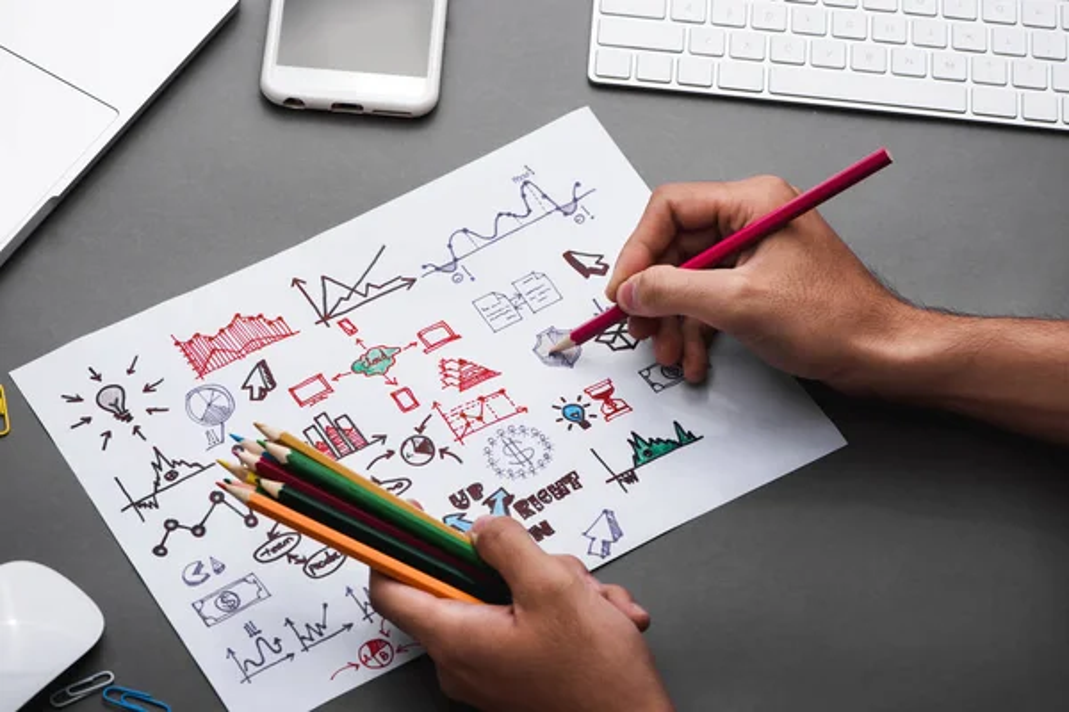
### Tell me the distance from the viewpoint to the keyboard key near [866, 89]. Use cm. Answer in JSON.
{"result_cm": 85.7}

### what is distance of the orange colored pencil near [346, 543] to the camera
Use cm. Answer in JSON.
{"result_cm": 71.9}

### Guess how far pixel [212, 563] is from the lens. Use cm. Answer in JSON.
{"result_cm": 77.6}

